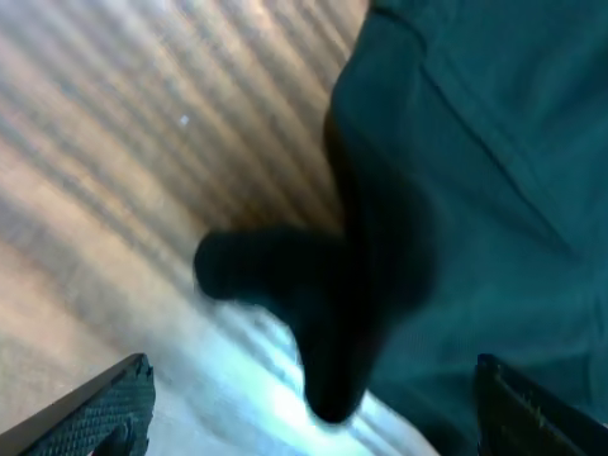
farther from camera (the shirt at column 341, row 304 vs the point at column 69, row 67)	the shirt at column 341, row 304
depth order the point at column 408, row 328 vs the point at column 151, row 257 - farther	the point at column 408, row 328
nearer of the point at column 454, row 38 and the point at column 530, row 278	the point at column 454, row 38
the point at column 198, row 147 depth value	0.102 m
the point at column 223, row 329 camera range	0.129 m
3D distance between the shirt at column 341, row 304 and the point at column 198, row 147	0.062 m
